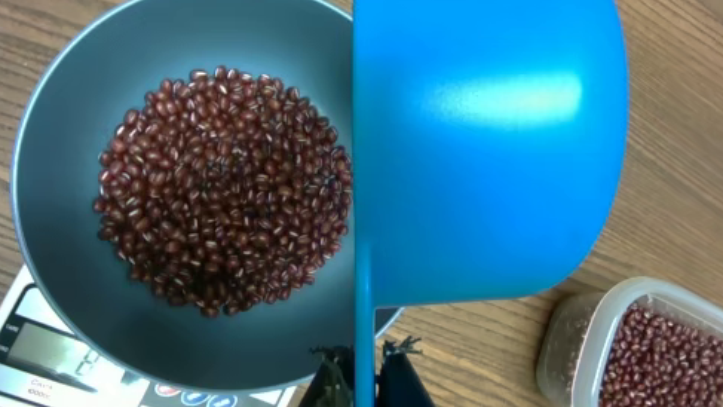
Say which is more distant from the camera: the surface at (594, 340) or the bowl seen at (49, 155). the surface at (594, 340)
Say which is more distant from the camera: the surface at (223, 129) or the surface at (425, 400). the surface at (223, 129)
Say which is more distant from the camera: the surface at (692, 300) or the surface at (2, 80). the surface at (692, 300)
Say which is more distant from the camera: the surface at (319, 260) or the surface at (265, 372). the surface at (319, 260)
